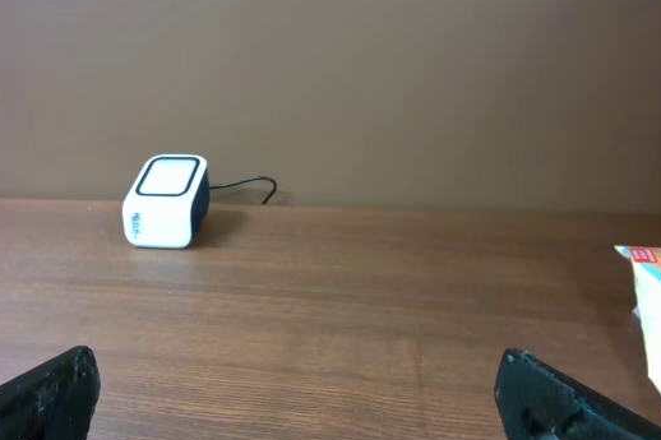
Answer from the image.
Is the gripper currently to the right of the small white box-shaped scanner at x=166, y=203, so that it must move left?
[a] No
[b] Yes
[b]
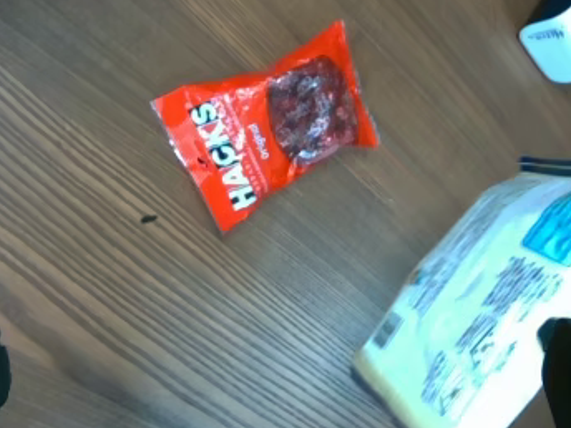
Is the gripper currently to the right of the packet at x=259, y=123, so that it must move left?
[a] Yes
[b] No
[a]
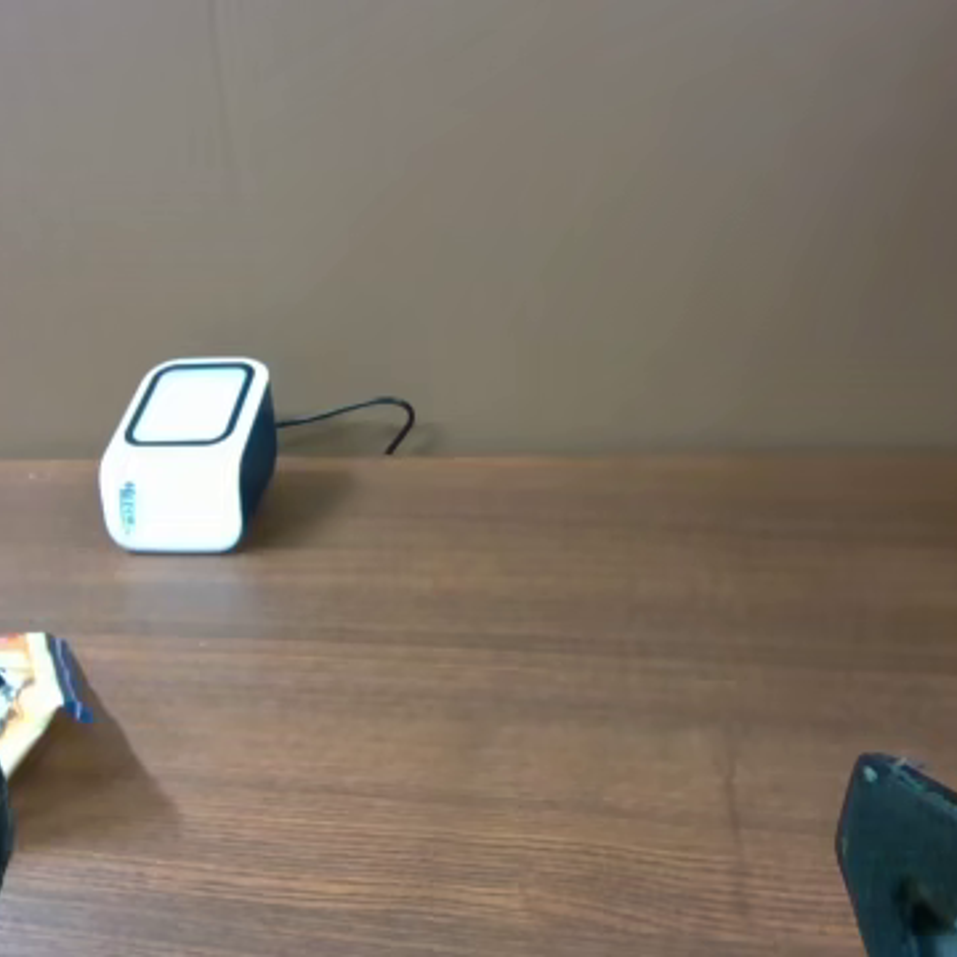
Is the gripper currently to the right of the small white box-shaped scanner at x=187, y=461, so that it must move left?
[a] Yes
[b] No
[a]
